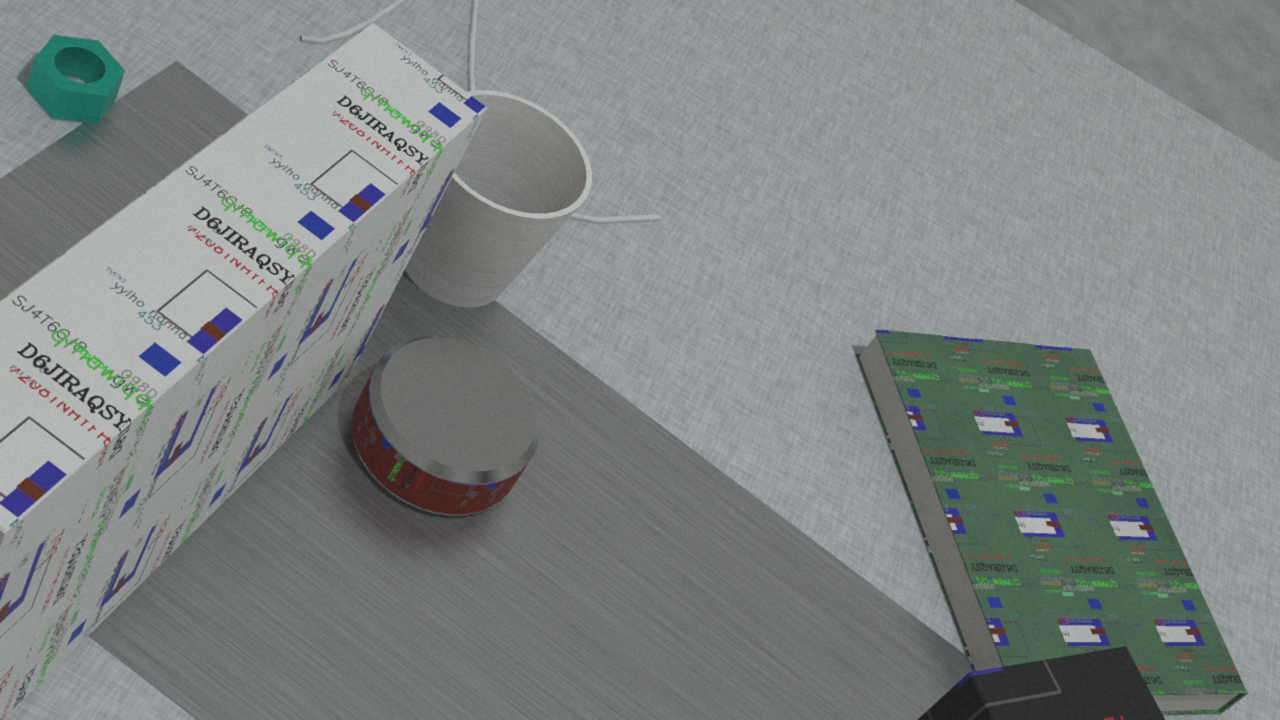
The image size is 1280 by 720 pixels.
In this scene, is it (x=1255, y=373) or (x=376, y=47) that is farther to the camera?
(x=1255, y=373)

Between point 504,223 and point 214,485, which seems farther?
point 504,223

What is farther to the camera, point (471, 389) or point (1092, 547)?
point (1092, 547)

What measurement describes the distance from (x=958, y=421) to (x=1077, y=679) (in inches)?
12.53

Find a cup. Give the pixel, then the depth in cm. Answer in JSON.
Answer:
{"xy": [509, 175], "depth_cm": 98.0}

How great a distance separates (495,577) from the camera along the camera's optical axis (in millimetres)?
872

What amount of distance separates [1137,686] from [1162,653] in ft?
0.86

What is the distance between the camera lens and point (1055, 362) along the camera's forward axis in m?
1.11

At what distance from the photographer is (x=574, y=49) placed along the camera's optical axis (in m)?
1.14

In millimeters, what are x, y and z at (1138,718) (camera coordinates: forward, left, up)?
(737, -195, -140)

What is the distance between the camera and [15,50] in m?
0.95

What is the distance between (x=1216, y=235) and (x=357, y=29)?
62.5 cm

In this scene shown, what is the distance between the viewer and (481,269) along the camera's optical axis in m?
0.94

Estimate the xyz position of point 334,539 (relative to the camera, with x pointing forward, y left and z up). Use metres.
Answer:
(0.847, 0.137, -0.081)

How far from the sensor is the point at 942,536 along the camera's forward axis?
99.5 centimetres

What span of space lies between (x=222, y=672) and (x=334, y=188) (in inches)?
8.49

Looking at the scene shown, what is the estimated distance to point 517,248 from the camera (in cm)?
92.8

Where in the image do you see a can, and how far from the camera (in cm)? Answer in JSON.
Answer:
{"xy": [445, 425], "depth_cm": 86.9}

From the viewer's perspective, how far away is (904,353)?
1058 mm
